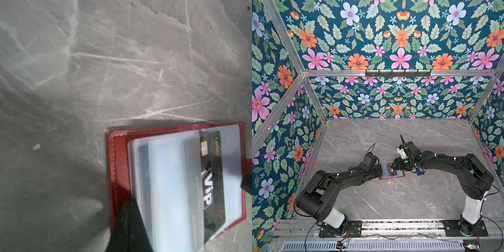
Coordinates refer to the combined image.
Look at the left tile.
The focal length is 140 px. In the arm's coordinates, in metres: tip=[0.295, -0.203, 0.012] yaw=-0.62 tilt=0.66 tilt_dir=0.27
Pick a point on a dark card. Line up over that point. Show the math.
Dark card: at (212, 174)
Where the gripper would land: (127, 205)
Gap right in the image: about 0.076 m
Gap up in the image: about 0.012 m
Image right, in the arm's axes = (cos(yaw), sin(yaw)) = (cos(-0.62), sin(-0.62)) = (0.814, -0.581)
Image up, in the arm's axes = (-sin(yaw), cos(yaw)) = (0.581, 0.814)
Move = gap right * image right + gap up * image up = 0.076 * (0.814, -0.581) + 0.012 * (0.581, 0.814) = (0.069, -0.034) m
Target = tip + move = (0.295, -0.203) + (0.069, -0.034) = (0.364, -0.237) m
Distance to move = sqrt(0.069^2 + (-0.034)^2) = 0.077 m
Lined up before the move (within 0.02 m)? 0.077 >= 0.02, so no
